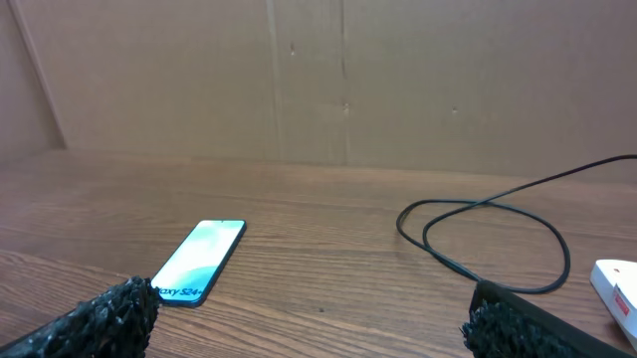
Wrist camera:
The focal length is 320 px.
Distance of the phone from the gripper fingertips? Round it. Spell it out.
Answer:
thirty-three centimetres
